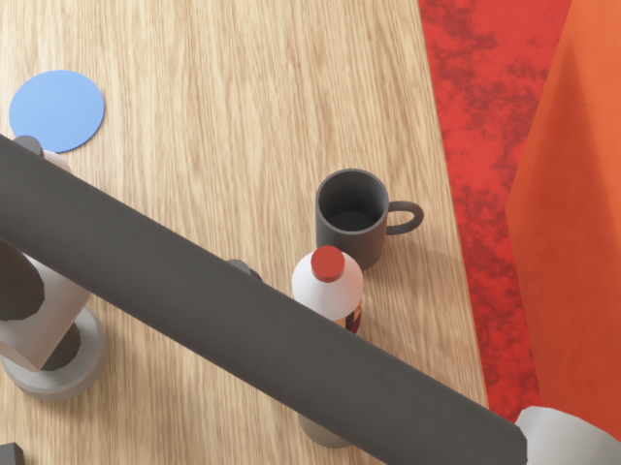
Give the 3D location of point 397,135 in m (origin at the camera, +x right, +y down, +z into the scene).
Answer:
(0.093, -0.104, 1.246)

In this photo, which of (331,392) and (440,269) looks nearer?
(331,392)

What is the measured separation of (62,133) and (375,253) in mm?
365

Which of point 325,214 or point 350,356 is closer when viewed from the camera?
point 350,356

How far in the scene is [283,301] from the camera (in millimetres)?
696

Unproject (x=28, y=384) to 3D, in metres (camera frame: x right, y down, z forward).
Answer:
(-0.267, 0.144, 1.101)

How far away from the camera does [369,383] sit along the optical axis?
26.47 inches

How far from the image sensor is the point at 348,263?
1.050 m

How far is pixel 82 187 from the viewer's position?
71.8 centimetres

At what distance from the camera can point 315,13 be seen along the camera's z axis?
1312 mm

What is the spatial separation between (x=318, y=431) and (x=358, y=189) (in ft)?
0.808

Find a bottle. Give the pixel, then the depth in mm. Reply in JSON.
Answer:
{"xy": [330, 286], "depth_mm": 1029}

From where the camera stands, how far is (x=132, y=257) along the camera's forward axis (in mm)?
694

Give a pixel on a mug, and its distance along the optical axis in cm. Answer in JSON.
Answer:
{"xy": [358, 211], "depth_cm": 120.2}

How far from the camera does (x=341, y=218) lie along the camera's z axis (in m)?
1.202

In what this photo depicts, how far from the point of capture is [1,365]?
3.758 ft

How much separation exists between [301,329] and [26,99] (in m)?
0.687

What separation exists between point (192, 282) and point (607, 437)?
25.5cm

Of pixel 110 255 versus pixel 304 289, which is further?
pixel 304 289
